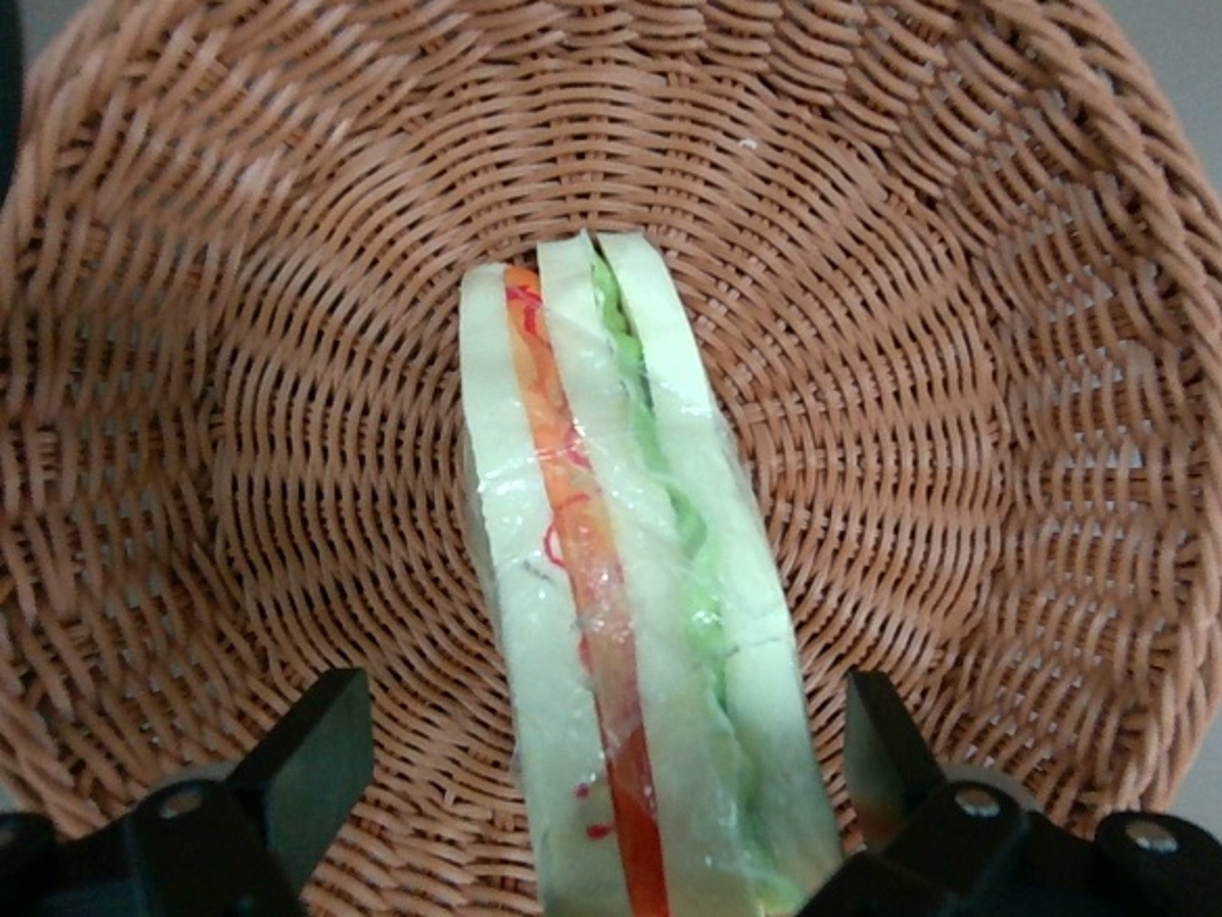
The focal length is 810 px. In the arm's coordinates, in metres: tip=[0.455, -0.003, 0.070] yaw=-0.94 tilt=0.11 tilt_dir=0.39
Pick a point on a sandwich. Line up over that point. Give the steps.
Sandwich: at (629, 625)
Going straight down, the gripper lands at: (613, 686)
Offset right in the picture: about 0.004 m
Offset up in the picture: about 0.022 m
Picture right, in the arm's axes = (cos(yaw), sin(yaw)) = (cos(-0.94), sin(-0.94)) = (0.590, -0.808)
Picture up, in the arm's axes = (-sin(yaw), cos(yaw)) = (0.808, 0.590)
Move = offset right * picture right + offset up * picture up = 0.004 * (0.590, -0.808) + 0.022 * (0.808, 0.590) = (0.020, 0.010) m
Target = tip + move = (0.455, -0.003) + (0.020, 0.010) = (0.475, 0.007) m
Distance to move = sqrt(0.020^2 + 0.010^2) = 0.022 m
Lined up to begin with (within 0.02 m)? 0.022 >= 0.02, so no
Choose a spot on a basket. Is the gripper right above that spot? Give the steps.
Basket: at (1003, 335)
Going straight down, the gripper lands at: (613, 686)
Offset right in the picture: about 0.102 m
Offset up in the picture: about 0.073 m
Picture right, in the arm's axes = (cos(yaw), sin(yaw)) = (cos(-0.94), sin(-0.94)) = (0.590, -0.808)
Picture up, in the arm's axes = (-sin(yaw), cos(yaw)) = (0.808, 0.590)
Move = offset right * picture right + offset up * picture up = 0.102 * (0.590, -0.808) + 0.073 * (0.808, 0.590) = (0.119, -0.039) m
Target = tip + move = (0.455, -0.003) + (0.119, -0.039) = (0.574, -0.042) m
Distance to move = sqrt(0.119^2 + (-0.039)^2) = 0.125 m
Lined up (within 0.02 m)? 0.125 >= 0.02, so no
